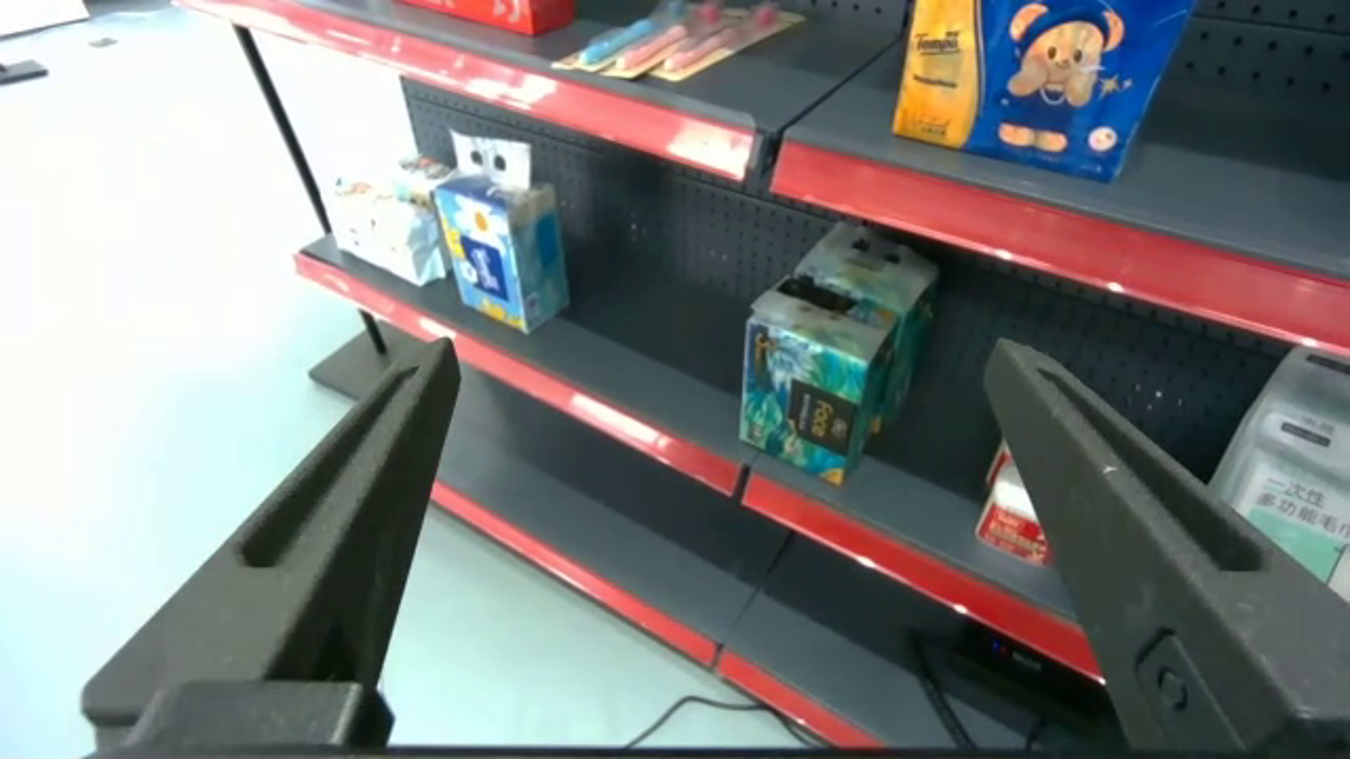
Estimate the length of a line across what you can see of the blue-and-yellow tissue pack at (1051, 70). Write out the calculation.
True size ≈ 15.4 cm
Edges: (908, 42), (1152, 91)
Size in the image = sqrt((1152 - 908)^2 + (91 - 42)^2) = 249 px
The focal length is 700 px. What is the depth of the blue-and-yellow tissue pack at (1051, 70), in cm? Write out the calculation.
Depth = focal length * true size / size in the image = 700 * 15.4 / 249 = 43.3 cm
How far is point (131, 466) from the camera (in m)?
1.408
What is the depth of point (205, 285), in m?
1.856
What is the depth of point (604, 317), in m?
0.980
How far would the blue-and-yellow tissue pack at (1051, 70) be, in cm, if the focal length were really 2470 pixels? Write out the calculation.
Depth = focal length * true size / size in the image = 2470 * 15.4 / 249 = 152.8 cm
